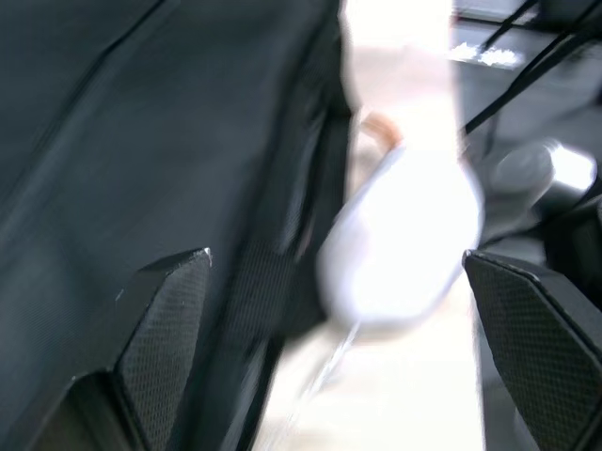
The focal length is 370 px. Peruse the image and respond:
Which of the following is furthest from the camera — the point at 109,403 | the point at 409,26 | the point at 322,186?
the point at 409,26

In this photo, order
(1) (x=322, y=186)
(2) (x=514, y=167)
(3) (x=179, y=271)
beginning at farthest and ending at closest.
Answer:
1. (2) (x=514, y=167)
2. (1) (x=322, y=186)
3. (3) (x=179, y=271)

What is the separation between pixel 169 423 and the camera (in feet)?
0.240

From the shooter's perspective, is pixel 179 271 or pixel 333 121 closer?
pixel 179 271

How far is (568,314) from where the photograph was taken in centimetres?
6.4

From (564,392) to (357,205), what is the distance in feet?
0.364

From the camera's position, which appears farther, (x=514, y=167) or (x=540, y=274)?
(x=514, y=167)

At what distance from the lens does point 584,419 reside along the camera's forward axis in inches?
2.40

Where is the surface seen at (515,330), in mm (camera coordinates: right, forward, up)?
(45, 78, -22)

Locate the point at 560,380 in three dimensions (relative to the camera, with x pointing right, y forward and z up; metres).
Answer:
(0.045, 0.064, -0.027)

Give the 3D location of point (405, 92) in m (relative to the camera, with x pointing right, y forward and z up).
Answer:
(0.067, 0.239, 0.087)

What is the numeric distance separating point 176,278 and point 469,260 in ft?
0.245

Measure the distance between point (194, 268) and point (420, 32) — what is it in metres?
0.280

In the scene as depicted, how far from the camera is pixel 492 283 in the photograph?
0.088 m

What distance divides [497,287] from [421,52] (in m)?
0.236

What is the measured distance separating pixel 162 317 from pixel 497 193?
42.8 centimetres

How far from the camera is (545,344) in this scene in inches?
2.68

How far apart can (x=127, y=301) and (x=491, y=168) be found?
45.6 centimetres

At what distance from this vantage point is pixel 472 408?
0.488ft

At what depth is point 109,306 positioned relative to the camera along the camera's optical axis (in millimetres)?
66

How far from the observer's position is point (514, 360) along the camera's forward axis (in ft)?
0.258

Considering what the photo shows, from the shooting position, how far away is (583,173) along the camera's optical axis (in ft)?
1.181

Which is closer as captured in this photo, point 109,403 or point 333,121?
point 109,403
